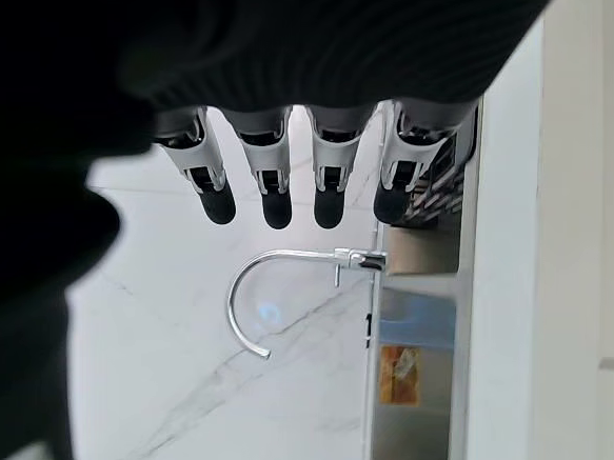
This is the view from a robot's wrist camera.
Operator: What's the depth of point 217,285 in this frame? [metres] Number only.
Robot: 0.598
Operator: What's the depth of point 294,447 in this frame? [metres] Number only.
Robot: 0.571
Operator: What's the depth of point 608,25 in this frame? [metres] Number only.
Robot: 0.239
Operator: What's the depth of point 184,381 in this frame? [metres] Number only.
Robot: 0.583
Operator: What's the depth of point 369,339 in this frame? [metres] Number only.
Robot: 0.575
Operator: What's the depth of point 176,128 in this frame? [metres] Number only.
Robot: 0.092
